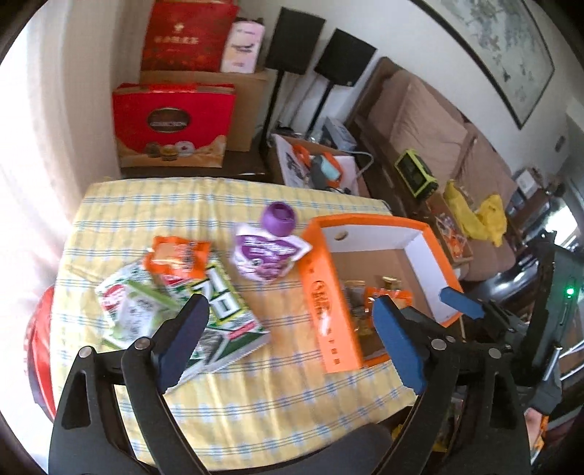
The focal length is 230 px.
**Quick sanity check: the purple pouch at (263, 252) more than 50 cm out from the camera?
a) Yes
b) No**
b

**Quick sanity check: point (269, 420) more than 8 cm out from the camera?
a) No
b) Yes**
b

**Quick sanity check: point (125, 135) more than 70 cm out from the camera?
a) No
b) Yes**
a

